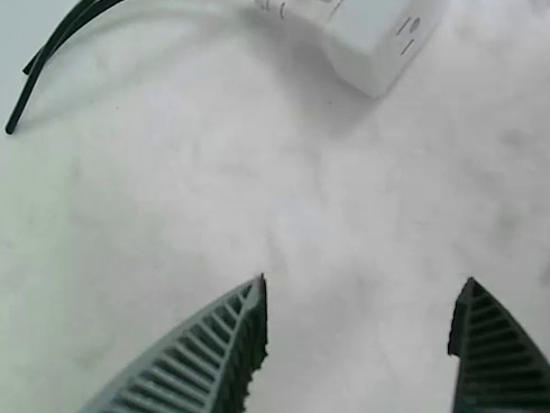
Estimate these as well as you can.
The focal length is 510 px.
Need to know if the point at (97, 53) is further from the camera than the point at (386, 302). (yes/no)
yes
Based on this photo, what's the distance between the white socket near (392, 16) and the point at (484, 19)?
roughly 1.4 in
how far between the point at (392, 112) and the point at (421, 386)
Estimated: 3.2 in.
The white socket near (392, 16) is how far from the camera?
5.5 in or so.
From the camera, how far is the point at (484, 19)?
Somewhere near 6.2 in.
